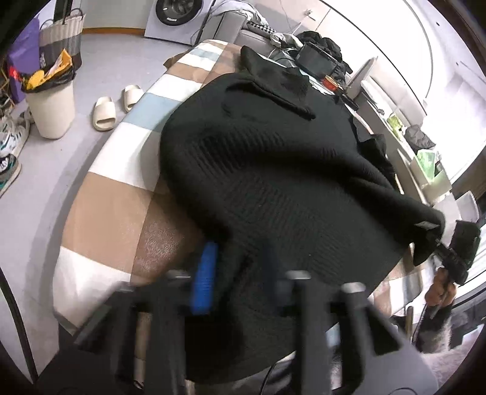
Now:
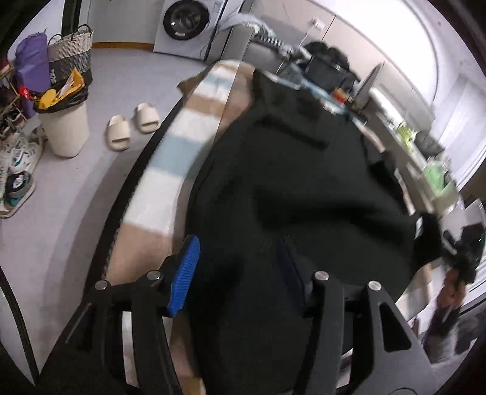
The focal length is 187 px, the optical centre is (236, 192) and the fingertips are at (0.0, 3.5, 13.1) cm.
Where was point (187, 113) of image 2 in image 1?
[169, 79]
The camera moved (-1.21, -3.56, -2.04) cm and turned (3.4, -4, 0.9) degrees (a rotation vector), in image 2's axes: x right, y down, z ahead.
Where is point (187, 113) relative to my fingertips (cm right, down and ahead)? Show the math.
Same point in image 1: (169, 79)
Lens distortion: too large to triangulate
Depth by eye ≈ 28.6 cm
Right of the camera ≈ -8.2 cm
Down from the camera ≈ -13.1 cm
Offset = (right, down, depth) − fingertips = (-8.2, -13.1, 28.6) − (0.0, 3.5, 13.1) = (-8.2, -16.6, 15.5) cm
Between the fingers? no
